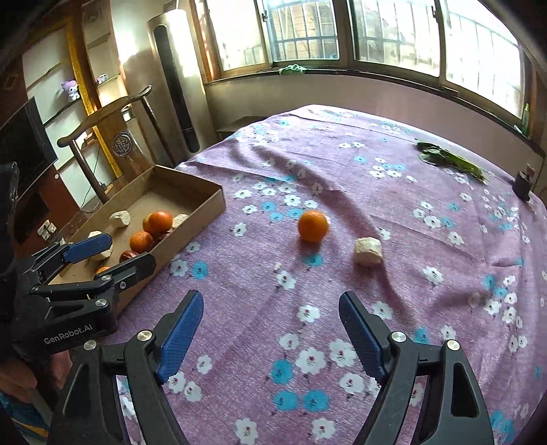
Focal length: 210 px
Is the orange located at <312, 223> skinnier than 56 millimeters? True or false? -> true
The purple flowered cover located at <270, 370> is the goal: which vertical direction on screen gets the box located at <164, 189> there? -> down
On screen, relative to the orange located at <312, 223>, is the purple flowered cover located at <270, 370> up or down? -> down
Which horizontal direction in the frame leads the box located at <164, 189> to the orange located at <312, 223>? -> right
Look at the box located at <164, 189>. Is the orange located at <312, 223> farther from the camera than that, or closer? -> closer
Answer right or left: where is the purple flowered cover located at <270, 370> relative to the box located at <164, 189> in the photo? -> right
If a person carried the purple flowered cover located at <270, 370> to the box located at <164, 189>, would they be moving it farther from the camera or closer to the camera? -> farther
